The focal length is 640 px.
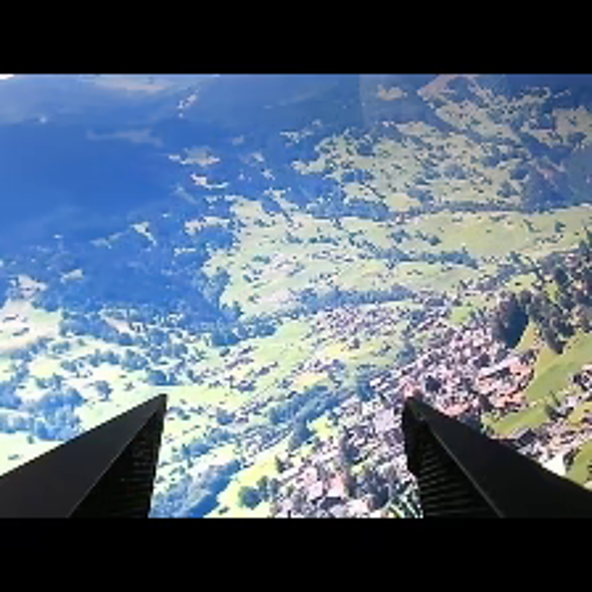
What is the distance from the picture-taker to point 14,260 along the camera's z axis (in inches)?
21.72

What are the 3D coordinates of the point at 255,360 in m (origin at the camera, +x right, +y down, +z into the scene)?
(-0.019, 0.047, 0.555)

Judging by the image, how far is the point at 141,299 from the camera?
0.560 meters

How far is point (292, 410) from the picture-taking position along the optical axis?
1.773ft

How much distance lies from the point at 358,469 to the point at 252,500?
0.093 m

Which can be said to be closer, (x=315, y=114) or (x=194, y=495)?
(x=194, y=495)

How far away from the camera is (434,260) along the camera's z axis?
0.642 meters

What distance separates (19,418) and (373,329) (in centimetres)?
31.4

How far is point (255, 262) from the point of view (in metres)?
0.600

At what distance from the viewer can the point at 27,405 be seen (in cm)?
50.1

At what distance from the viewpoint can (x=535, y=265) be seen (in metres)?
0.665

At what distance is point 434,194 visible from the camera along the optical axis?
68.1 centimetres

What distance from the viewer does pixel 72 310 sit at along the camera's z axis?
0.543 metres

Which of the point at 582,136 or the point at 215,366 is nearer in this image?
the point at 215,366

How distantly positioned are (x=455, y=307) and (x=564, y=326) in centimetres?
11.6

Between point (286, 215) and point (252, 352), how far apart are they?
15.3cm

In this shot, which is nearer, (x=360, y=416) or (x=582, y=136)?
(x=360, y=416)

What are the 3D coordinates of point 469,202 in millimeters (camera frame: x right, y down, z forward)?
(208, -113, 686)

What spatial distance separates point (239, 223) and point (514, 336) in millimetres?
289

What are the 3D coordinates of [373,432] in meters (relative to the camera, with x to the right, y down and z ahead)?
(0.084, 0.108, 0.545)

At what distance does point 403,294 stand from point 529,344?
0.437 ft
